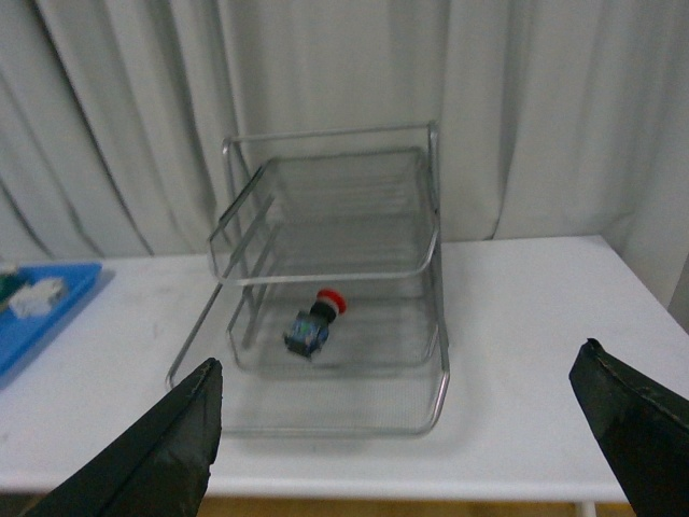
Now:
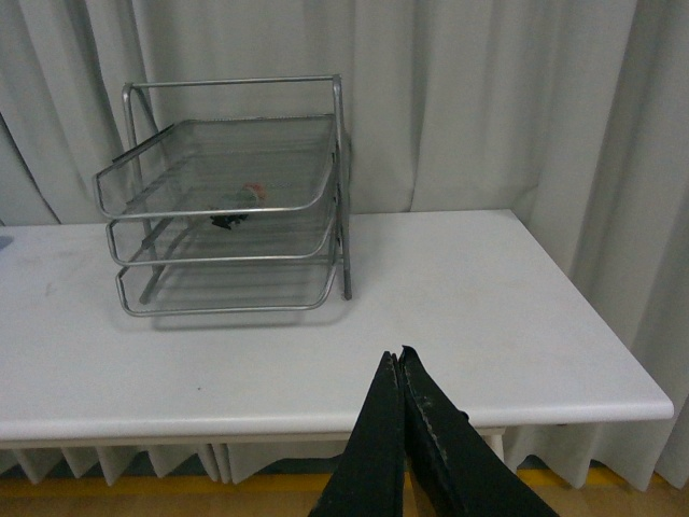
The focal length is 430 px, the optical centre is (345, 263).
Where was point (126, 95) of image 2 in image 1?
[225, 149]
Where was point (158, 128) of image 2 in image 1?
[249, 171]
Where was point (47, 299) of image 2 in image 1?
[156, 342]
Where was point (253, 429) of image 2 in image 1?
[371, 494]
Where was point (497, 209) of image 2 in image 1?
[588, 235]
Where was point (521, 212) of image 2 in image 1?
[615, 239]
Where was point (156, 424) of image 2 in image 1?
[278, 485]
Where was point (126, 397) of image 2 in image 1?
[245, 454]
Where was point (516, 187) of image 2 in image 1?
[610, 213]
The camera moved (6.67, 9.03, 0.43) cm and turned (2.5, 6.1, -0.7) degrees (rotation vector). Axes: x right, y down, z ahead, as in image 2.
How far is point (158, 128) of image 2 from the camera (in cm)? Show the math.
In image 1: (249, 171)
Lens distortion: small
With the camera's turn undone = (249, 171) rotated by (-2.5, -6.1, 0.7) degrees = (202, 187)
Parallax in y = 187 - 128 = 59 px
Pixels from centre = 187 - 263 = -76 px
Depth = (focal length × move down - pixels from centre × move ahead) / parallax = (430 × 9.03 - (-76) × 0.43) / 59 = (3882.9 - (-32.68)) / 59 = 3915.58 / 59 = 66.4 cm
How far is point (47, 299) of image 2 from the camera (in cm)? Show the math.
In image 1: (156, 342)
Lens distortion: small
With the camera's turn undone = (156, 342) rotated by (-2.5, -6.1, 0.7) degrees = (95, 364)
Parallax in y = 364 - 299 = 65 px
Pixels from centre = 364 - 263 = 101 px
Depth = (focal length × move down - pixels from centre × move ahead) / parallax = (430 × 9.03 - 101 × 0.43) / 65 = (3882.9 - 43.43) / 65 = 3839.47 / 65 = 59.1 cm
